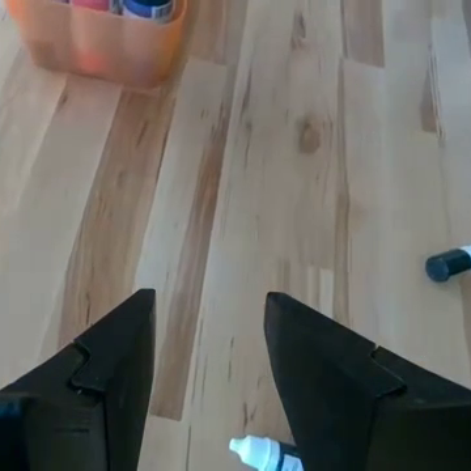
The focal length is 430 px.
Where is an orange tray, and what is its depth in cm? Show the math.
Pixel: (102, 45)
Opposite edges: (26, 44), (179, 44)
Apparent span = 179 − 26 = 153 px
Physical span ≈ 11.4 cm
Distance from the camera = focal length × physical span / apparent span = 430 × 11.4 / 153 = 32.0 cm
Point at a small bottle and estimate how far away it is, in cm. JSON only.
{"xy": [264, 449], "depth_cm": 23.0}
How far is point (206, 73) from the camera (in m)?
0.353
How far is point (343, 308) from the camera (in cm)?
28.3
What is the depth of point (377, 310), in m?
0.285
